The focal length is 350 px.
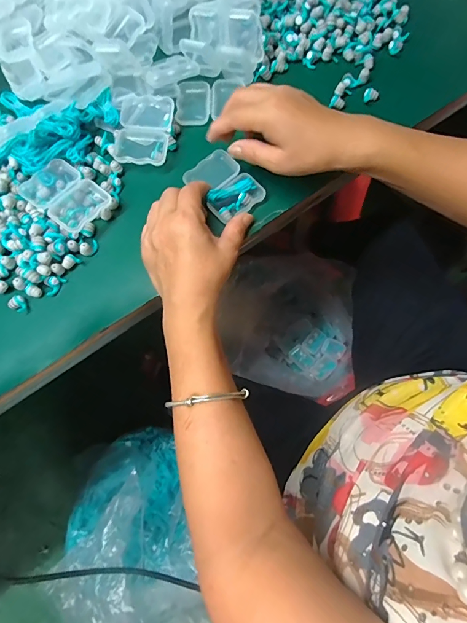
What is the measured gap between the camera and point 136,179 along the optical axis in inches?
15.03

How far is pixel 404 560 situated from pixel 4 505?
1.19 m

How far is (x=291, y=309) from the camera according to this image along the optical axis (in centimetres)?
82.7

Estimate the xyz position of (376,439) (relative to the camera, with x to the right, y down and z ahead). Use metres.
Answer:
(0.132, 0.118, 0.327)

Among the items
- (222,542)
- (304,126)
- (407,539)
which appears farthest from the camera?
(304,126)

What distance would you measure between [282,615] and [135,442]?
0.66m

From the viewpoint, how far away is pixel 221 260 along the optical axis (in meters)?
0.31

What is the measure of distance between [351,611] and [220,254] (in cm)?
26.1

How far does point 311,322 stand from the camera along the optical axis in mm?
808

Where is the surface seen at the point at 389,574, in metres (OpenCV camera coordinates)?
(0.091, 0.154, 0.206)

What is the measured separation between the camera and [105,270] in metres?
0.36

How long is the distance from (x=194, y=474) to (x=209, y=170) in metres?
0.30

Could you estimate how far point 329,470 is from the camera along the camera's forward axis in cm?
36.1

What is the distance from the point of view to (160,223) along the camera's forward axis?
31.5cm

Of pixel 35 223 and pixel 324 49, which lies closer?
pixel 35 223

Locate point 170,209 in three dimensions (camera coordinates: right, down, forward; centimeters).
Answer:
(-5.7, -9.2, 31.8)

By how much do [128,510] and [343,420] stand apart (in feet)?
1.55

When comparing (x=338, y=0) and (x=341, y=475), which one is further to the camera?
(x=338, y=0)

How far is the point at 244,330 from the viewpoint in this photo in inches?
31.72

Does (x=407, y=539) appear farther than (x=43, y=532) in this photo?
No

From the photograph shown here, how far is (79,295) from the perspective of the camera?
0.35 meters

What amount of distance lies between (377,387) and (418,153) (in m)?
0.25

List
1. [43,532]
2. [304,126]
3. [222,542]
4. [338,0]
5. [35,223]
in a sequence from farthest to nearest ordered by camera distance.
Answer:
[43,532] > [338,0] > [35,223] > [304,126] > [222,542]
